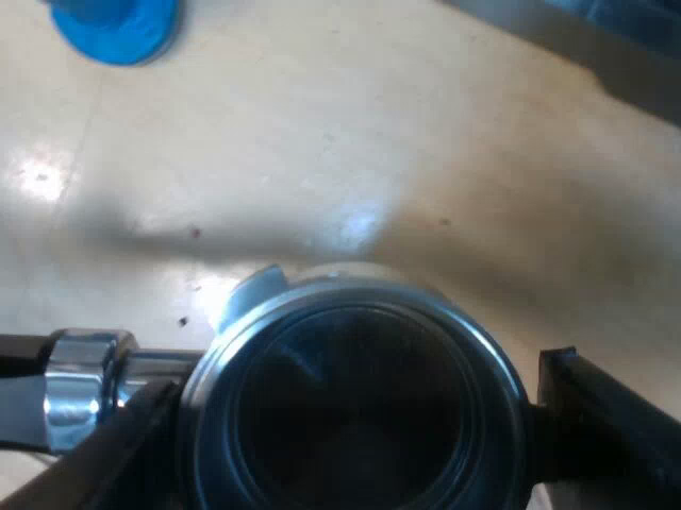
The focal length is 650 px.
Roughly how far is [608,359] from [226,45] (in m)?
0.188

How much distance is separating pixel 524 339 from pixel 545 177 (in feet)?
0.203

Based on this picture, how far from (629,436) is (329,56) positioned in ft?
0.646

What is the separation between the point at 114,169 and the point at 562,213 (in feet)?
0.576

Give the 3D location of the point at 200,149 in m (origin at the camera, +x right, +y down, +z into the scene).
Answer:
(-0.059, -0.047, 0.257)

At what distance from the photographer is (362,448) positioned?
4.62 inches

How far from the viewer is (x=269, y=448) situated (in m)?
0.116

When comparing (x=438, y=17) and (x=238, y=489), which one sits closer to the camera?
(x=238, y=489)

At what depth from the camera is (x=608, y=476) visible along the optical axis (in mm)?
88

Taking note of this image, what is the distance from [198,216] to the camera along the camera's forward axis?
0.261 meters

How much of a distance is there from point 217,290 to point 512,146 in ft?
0.421

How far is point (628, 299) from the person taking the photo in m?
0.243

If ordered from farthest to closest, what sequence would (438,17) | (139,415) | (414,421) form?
(438,17)
(414,421)
(139,415)

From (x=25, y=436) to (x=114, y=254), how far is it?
0.150 m

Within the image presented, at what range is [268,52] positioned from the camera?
0.248 m

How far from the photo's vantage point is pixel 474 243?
0.248m

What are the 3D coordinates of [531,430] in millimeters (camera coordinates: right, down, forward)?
(30, 27, 106)

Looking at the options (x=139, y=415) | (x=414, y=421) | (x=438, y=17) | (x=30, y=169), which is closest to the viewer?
(x=139, y=415)

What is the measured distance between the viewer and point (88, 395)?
4.95 inches

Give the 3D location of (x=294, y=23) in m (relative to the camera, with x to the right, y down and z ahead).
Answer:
(-0.021, -0.092, 0.246)

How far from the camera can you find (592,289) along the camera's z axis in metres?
0.245

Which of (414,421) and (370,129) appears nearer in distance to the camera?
(414,421)

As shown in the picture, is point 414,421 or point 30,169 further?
point 30,169
